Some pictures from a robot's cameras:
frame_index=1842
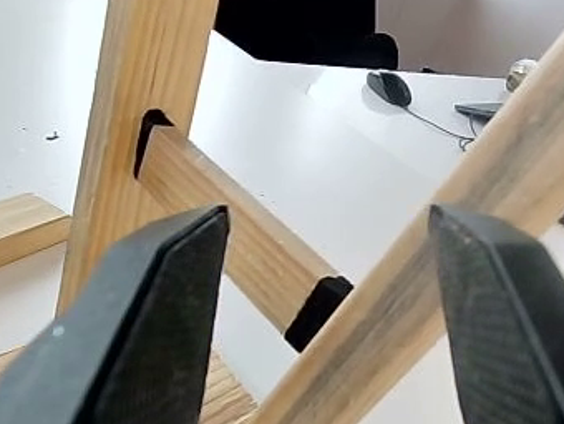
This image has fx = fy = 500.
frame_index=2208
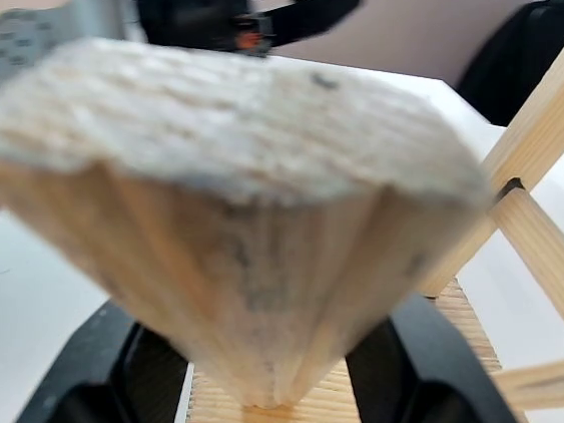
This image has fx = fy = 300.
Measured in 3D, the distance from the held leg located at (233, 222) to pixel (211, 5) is 203 millimetres.
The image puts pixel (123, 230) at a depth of 43 millimetres.
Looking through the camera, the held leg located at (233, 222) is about 41 millimetres away.
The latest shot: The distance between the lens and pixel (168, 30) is 199 millimetres.
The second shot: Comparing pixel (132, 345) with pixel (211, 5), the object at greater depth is pixel (211, 5).
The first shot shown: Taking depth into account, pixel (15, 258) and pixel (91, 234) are 139 millimetres apart.
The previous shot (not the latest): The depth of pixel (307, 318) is 153 millimetres.
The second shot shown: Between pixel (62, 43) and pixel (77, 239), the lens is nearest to pixel (77, 239).
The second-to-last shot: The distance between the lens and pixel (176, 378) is 82 millimetres.
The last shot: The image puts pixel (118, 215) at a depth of 41 millimetres.
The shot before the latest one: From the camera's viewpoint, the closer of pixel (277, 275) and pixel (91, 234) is pixel (277, 275).
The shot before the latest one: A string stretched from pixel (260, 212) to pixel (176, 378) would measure 96 millimetres.
